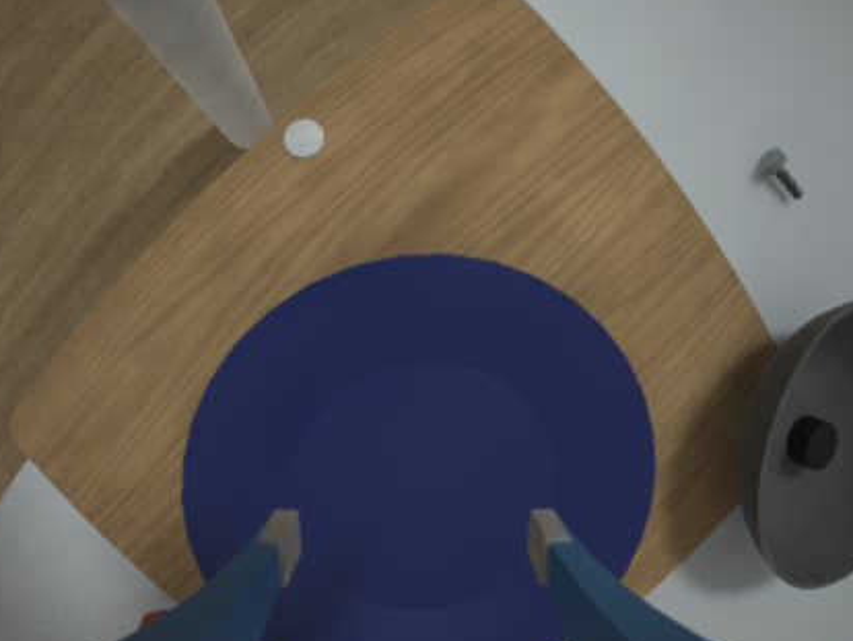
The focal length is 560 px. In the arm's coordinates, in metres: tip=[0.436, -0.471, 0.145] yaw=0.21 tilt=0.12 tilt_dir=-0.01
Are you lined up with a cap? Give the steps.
Cap: pixel (812, 442)
Spot straight below the gripper: (379, 404)
Gap right in the picture ≈ 0.268 m
Gap up in the picture ≈ -0.033 m
Picture right, in the arm's axes = (cos(yaw), sin(yaw)) = (cos(0.21), sin(0.21)) = (0.978, 0.208)
Picture up, in the arm's axes = (-sin(yaw), cos(yaw)) = (-0.208, 0.978)
Move = gap right × picture right + gap up × picture up = 0.268 × (0.978, 0.208) + (-0.033) × (-0.208, 0.978) = (0.269, 0.023) m
Target = tip + move = (0.436, -0.471) + (0.269, 0.023) = (0.705, -0.448) m
Distance to move = √(0.269² + 0.023²) = 0.270 m
Lined up (within 0.02 m)? 0.270 ≥ 0.02, so no
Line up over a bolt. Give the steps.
Bolt: pixel (773, 165)
Spot straight below the gripper: (379, 404)
Gap right in the picture ≈ 0.228 m
Gap up in the picture ≈ 0.133 m
Picture right, in the arm's axes = (cos(yaw), sin(yaw)) = (cos(0.21), sin(0.21)) = (0.978, 0.208)
Picture up, in the arm's axes = (-sin(yaw), cos(yaw)) = (-0.208, 0.978)
Move = gap right × picture right + gap up × picture up = 0.228 × (0.978, 0.208) + 0.133 × (-0.208, 0.978) = (0.195, 0.177) m
Target = tip + move = (0.436, -0.471) + (0.195, 0.177) = (0.631, -0.294) m
Distance to move = √(0.195² + 0.177²) = 0.263 m
Lined up already (within 0.02 m)? 0.263 ≥ 0.02, so no
